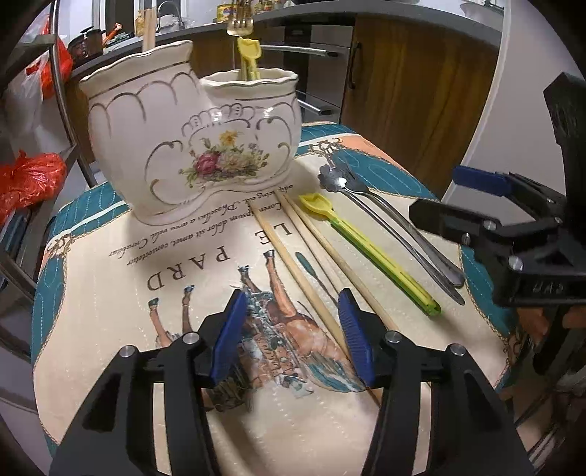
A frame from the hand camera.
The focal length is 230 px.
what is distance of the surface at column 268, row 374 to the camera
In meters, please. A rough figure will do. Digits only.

0.10

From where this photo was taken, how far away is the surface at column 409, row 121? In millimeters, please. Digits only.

428

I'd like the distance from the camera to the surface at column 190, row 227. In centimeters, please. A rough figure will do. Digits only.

16

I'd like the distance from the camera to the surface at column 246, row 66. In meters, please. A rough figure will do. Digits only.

0.16

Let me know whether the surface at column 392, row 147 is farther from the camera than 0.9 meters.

no

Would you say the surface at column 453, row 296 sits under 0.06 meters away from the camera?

no

